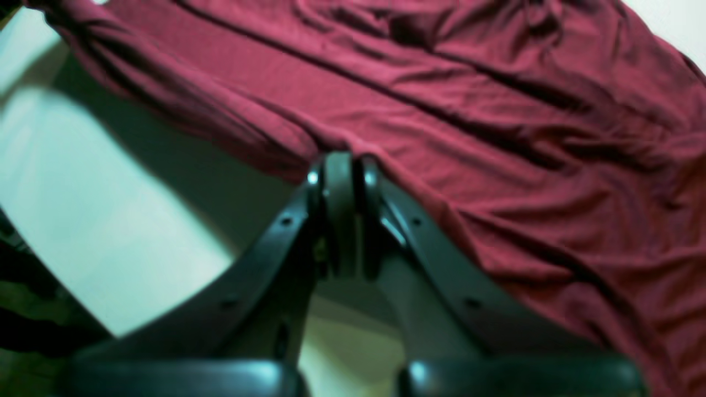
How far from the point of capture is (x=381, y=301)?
198 millimetres

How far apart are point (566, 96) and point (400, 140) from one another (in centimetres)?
14.1

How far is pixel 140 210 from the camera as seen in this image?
0.799 ft

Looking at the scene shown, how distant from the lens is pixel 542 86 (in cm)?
25.2

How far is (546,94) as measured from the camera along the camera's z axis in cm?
25.0

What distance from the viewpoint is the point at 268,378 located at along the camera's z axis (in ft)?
0.119

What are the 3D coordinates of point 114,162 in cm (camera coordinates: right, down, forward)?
(-20.9, -3.2, 26.2)

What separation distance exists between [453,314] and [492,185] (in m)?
0.195

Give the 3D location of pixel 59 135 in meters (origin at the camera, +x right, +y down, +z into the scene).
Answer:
(-0.275, -0.059, 0.278)

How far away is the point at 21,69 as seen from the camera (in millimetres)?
315

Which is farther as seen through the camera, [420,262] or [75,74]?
[75,74]

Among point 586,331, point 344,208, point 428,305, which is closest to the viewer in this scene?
point 428,305

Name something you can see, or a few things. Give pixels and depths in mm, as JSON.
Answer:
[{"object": "t-shirt", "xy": [441, 83], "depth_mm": 265}]

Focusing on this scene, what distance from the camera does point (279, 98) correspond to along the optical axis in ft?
0.906

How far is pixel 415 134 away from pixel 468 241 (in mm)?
99

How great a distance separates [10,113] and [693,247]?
1.916 ft

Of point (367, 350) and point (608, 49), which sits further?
point (608, 49)

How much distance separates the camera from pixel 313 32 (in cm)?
30.1
